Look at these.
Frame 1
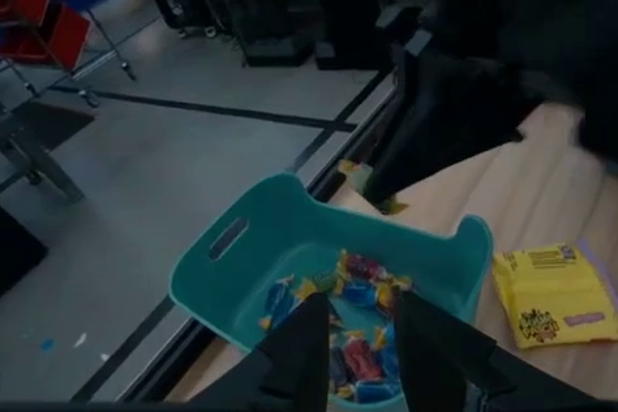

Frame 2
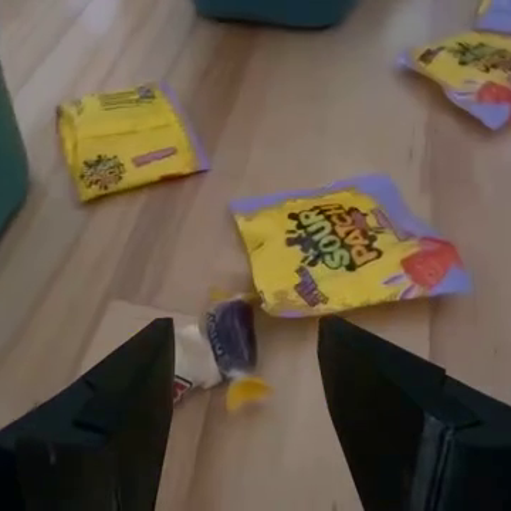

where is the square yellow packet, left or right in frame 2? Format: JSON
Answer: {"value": "left"}
